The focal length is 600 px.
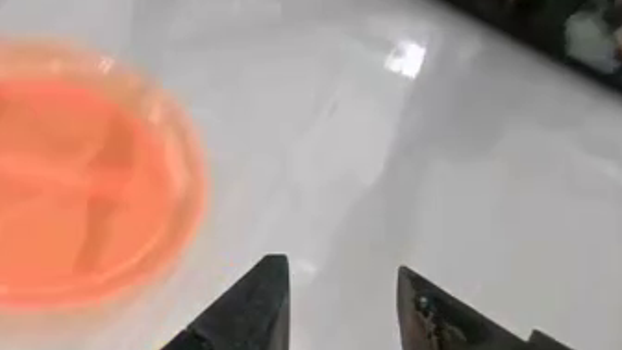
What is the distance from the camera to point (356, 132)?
0.376m

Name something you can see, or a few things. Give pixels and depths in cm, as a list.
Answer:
- orange plate (17, 180): 25.9 cm

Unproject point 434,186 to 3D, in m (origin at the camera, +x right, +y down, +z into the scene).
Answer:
(0.075, 0.007, 0.369)

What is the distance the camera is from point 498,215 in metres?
0.374

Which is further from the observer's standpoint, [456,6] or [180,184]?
[456,6]

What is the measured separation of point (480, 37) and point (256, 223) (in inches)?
12.51

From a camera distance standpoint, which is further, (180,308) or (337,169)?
(337,169)

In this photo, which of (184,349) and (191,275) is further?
(191,275)

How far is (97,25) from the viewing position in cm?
35.2

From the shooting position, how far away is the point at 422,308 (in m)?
0.089

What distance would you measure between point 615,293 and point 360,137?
17.9 cm

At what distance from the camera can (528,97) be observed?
0.485m

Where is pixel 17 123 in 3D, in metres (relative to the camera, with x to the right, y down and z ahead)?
(-0.142, -0.025, 0.278)

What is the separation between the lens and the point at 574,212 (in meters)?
0.407

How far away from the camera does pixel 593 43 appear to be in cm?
56.2

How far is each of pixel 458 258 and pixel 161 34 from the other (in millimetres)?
224

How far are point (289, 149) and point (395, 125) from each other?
87 millimetres

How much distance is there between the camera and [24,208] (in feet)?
0.828
